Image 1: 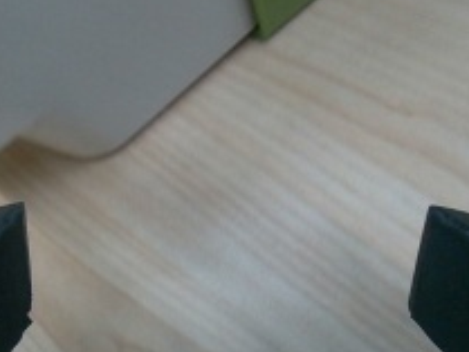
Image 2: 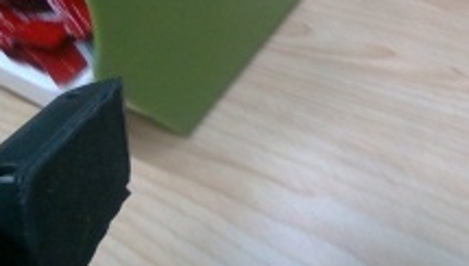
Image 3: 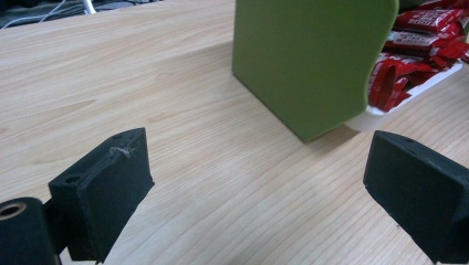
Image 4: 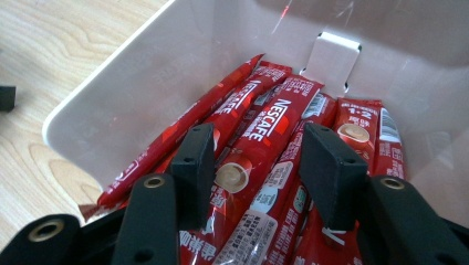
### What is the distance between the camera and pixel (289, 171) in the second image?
8.1 in, roughly.

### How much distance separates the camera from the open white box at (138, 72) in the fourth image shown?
About 4.0 in from the camera.

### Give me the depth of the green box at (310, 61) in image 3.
Approximately 6.7 in.

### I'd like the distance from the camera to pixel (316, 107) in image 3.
That's 7.2 in.

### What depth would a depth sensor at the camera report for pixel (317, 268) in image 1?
Depth: 5.8 in.

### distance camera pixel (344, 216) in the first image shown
6.2 in, roughly.

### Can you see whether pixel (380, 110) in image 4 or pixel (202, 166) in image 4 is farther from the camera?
Pixel (380, 110) in image 4 lies farther out.

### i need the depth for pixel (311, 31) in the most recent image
5.6 in or so.

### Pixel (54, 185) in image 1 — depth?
Looks like 6.2 in.

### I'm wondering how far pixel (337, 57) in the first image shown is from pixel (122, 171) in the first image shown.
About 3.9 in, straight-line.

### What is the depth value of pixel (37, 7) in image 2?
7.0 in.

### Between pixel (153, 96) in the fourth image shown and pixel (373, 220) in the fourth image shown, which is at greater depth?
Pixel (153, 96) in the fourth image shown is the more distant one.

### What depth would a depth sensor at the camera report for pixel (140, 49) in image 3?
Close to 11.6 in.

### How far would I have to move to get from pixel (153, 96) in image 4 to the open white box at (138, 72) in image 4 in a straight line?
It's about 0.6 in.

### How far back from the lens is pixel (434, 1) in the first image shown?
9.1 in from the camera.

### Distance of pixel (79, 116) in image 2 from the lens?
3.1 in from the camera.

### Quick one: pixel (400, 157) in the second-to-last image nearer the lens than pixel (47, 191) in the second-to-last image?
yep

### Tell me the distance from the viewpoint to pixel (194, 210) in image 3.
Somewhere near 6.7 in.

